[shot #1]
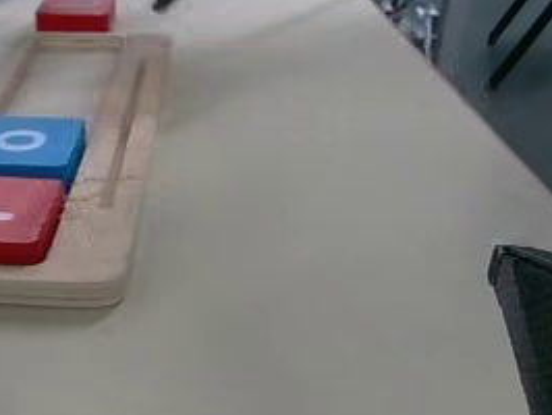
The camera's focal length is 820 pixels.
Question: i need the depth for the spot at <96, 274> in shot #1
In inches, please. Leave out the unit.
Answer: 7.1

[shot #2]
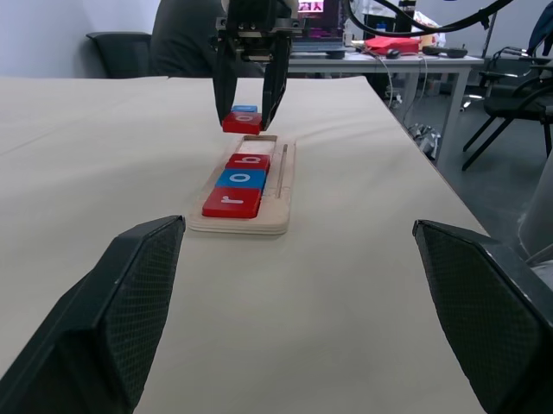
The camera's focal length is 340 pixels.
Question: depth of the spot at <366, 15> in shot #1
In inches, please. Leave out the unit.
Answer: 14.7

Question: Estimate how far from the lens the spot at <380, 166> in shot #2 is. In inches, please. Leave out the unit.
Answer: 11.3

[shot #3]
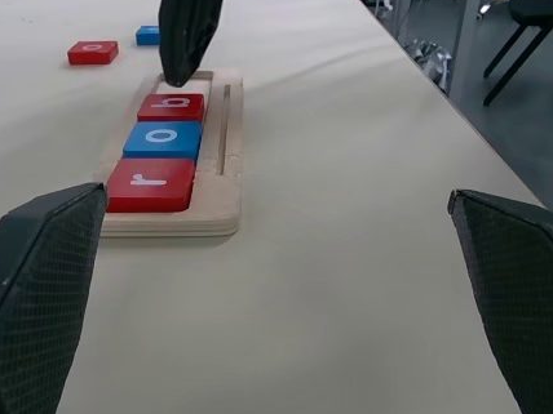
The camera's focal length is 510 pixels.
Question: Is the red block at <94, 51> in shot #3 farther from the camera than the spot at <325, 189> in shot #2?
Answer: Yes.

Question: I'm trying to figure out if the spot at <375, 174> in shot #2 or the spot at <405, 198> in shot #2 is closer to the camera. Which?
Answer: spot at <405, 198> in shot #2

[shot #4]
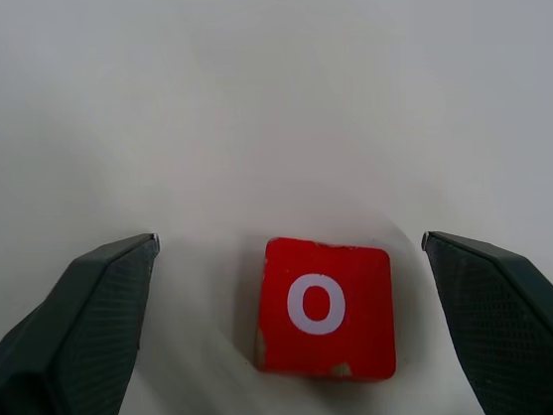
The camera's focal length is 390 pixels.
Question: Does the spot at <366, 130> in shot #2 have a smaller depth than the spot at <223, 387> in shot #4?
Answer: No.

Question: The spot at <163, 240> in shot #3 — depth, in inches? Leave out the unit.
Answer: 7.2

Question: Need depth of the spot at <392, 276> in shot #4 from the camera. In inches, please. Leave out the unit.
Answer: 4.3

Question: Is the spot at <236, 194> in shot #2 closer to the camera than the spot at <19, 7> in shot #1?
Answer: Yes.

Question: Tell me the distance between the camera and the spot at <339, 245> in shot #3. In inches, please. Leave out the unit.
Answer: 7.2

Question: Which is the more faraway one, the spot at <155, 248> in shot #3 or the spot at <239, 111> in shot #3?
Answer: spot at <239, 111> in shot #3

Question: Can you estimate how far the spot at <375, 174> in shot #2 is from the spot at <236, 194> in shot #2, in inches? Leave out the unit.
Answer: 4.8

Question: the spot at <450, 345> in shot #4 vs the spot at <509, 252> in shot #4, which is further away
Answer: spot at <450, 345> in shot #4

